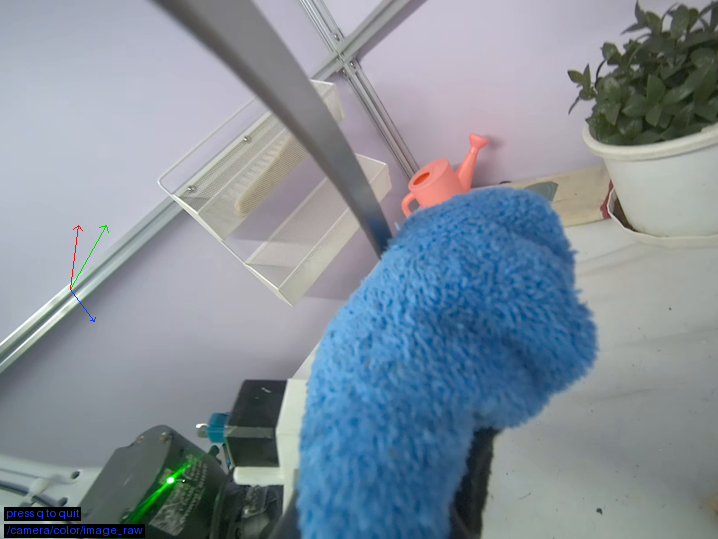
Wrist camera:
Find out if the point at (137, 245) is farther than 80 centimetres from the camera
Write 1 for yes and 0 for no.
0

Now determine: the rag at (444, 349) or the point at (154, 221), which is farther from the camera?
the point at (154, 221)

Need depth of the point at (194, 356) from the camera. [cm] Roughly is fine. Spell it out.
sixty-one centimetres

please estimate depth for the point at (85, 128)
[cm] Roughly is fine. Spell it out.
forty-nine centimetres

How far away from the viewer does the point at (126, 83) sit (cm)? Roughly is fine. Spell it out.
fifty-one centimetres

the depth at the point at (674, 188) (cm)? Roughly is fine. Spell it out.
thirty centimetres

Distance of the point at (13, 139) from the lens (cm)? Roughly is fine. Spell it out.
forty-five centimetres

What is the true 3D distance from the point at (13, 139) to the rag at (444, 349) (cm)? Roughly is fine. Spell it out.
sixty-nine centimetres

